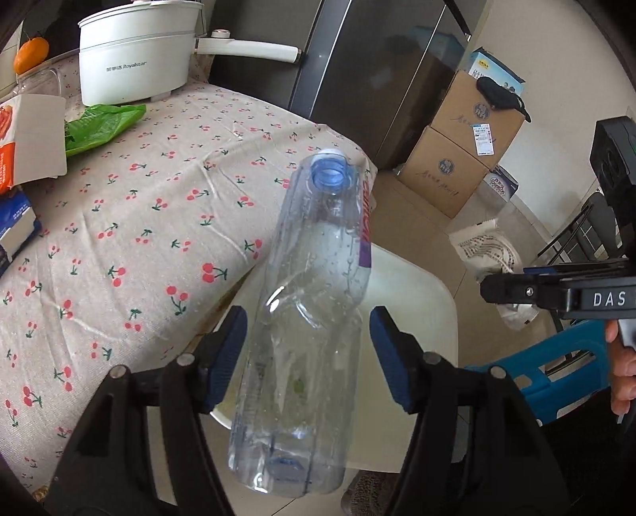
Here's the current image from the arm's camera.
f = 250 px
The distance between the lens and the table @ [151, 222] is 14.5 centimeters.
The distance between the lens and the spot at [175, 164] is 19.0 centimeters.
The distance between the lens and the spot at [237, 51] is 31.7 centimeters.
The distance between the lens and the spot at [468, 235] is 14.2 centimeters.
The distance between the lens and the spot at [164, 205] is 15.9 centimeters.
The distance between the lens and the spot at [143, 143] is 20.4 centimeters.
